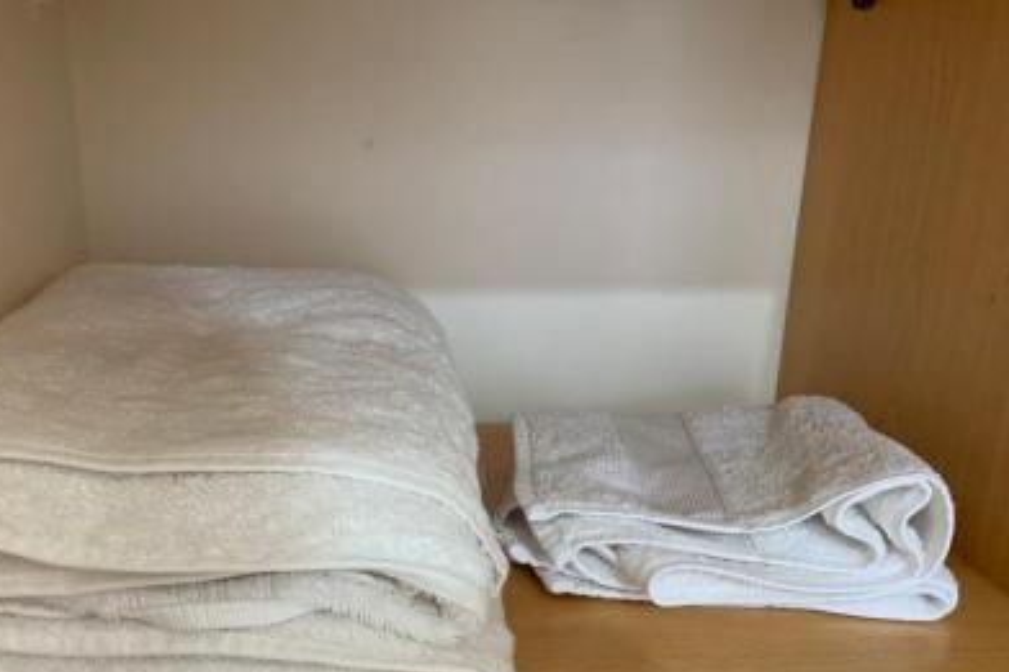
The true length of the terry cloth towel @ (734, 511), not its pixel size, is 230 mm.
